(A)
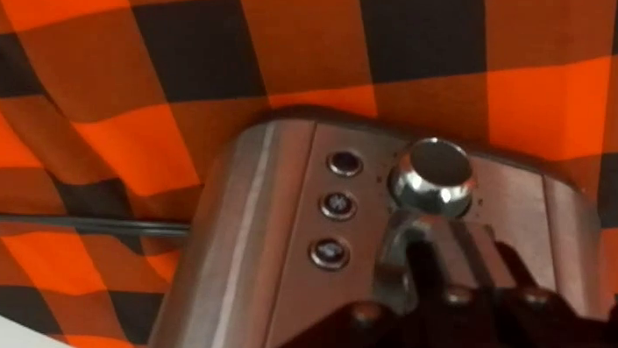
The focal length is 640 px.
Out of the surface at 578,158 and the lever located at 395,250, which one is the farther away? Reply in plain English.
My answer is the surface at 578,158.
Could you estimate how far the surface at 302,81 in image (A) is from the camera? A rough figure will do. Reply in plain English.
Looks like 228 millimetres.
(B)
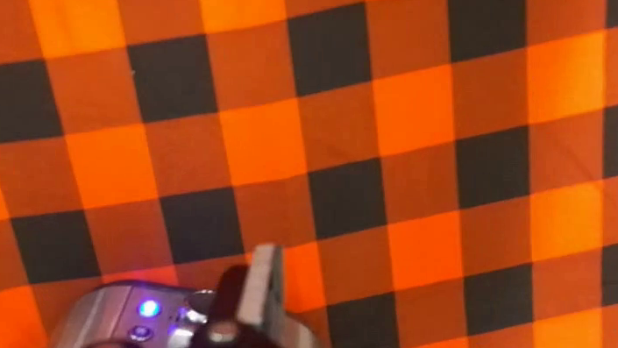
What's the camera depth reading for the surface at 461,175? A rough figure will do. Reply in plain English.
About 340 millimetres from the camera.
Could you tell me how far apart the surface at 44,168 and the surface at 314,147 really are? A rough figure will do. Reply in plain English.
Straight line: 140 millimetres.
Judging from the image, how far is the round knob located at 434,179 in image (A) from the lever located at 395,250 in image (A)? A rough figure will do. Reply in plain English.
I get 25 millimetres.
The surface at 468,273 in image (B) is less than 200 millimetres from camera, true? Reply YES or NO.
NO
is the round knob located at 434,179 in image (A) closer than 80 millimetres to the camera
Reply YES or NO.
NO
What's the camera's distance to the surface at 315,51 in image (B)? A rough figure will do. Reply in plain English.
Somewhere near 323 millimetres.
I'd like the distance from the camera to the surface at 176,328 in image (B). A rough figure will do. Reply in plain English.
309 millimetres from the camera.
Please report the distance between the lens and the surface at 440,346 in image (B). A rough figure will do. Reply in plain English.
It's about 370 millimetres away.
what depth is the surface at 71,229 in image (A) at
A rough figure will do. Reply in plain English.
Maybe 303 millimetres.
